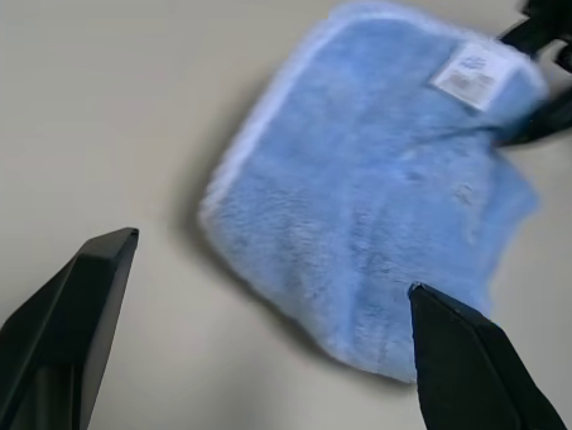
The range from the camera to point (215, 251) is 8 inches.
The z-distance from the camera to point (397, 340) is 7 inches.
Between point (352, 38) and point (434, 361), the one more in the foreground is point (434, 361).
